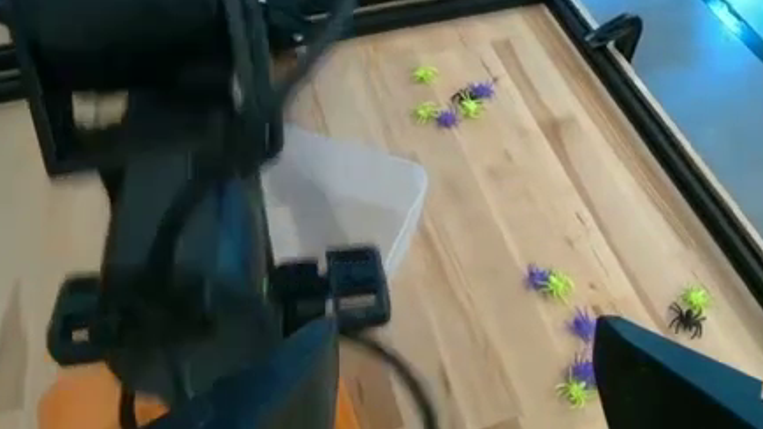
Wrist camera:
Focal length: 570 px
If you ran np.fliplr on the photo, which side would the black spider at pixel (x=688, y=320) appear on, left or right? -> Left
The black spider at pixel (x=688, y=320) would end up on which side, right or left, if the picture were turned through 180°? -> Left
